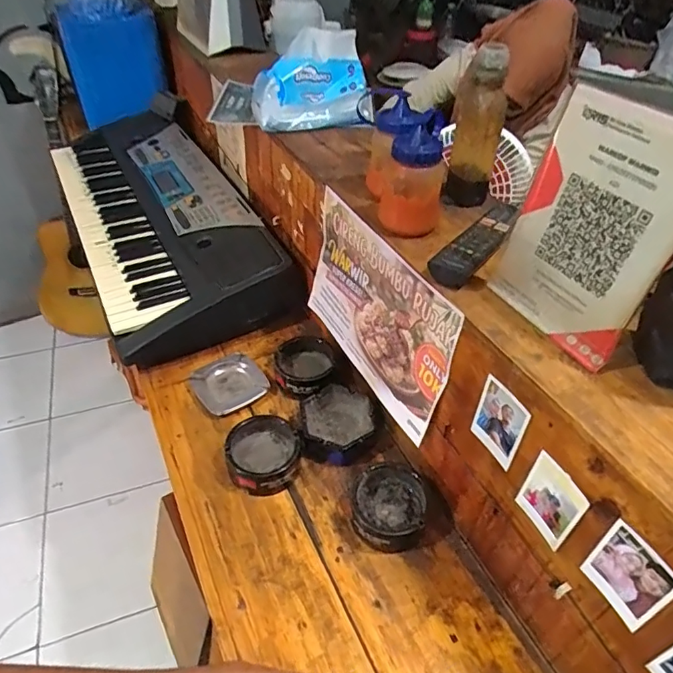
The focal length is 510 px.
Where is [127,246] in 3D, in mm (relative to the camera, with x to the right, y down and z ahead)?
(-415, -179, 1005)

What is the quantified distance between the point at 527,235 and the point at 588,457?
0.221 meters

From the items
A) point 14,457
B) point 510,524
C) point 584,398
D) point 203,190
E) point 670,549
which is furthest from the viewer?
point 14,457

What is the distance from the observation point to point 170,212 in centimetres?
108.4

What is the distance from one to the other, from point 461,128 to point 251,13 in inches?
37.26

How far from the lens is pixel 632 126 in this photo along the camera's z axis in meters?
0.405

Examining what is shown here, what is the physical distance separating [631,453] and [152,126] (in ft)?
4.147

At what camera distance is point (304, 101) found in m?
0.898

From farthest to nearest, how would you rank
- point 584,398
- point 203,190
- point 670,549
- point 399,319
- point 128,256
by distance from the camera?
point 203,190, point 128,256, point 399,319, point 584,398, point 670,549

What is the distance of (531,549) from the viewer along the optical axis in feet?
1.766

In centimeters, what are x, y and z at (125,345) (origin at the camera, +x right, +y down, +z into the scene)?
(-35.2, 1.5, 84.4)

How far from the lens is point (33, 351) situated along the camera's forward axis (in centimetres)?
209.8

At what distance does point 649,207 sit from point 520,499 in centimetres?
29.9

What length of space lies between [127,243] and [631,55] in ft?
6.216

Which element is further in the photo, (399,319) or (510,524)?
(399,319)

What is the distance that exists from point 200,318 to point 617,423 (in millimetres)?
645

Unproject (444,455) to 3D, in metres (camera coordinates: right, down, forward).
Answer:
(0.136, 0.150, 0.637)

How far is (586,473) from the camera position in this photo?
1.392 ft

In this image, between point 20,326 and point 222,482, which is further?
point 20,326

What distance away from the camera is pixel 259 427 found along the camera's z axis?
745mm

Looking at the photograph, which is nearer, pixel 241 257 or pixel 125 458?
pixel 241 257

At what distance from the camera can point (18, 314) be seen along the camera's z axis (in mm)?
2281

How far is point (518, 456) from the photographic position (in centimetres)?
50.4
